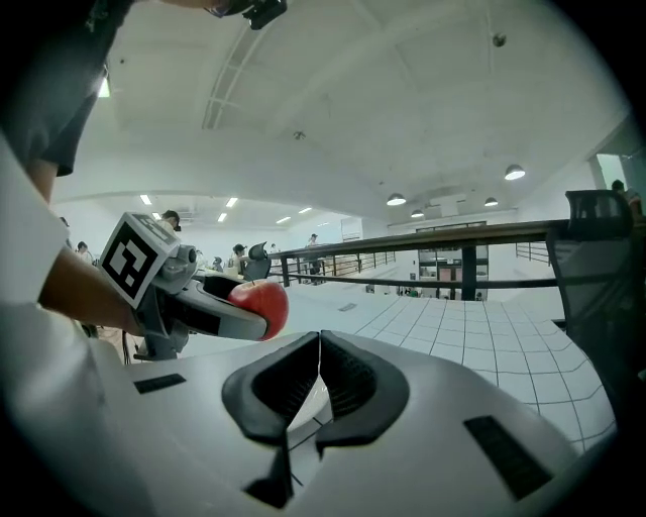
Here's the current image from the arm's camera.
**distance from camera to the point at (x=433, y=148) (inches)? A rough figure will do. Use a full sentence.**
Seen from the camera, the point at (x=433, y=148) lies at a depth of 112 inches.

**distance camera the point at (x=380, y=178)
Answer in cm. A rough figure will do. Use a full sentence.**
The distance from the camera to the point at (x=380, y=178) is 437 centimetres.

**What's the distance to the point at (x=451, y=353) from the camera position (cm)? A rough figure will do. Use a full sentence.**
The z-distance from the camera to the point at (x=451, y=353) is 21 centimetres.

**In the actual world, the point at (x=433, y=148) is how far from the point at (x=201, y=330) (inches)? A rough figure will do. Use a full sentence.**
The vector from the point at (x=433, y=148) to the point at (x=201, y=330) has a length of 189 inches.

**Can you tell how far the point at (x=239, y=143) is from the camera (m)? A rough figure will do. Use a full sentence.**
Seen from the camera, the point at (x=239, y=143) lies at a depth of 2.32 metres.

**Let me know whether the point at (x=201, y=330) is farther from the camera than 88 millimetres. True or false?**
True

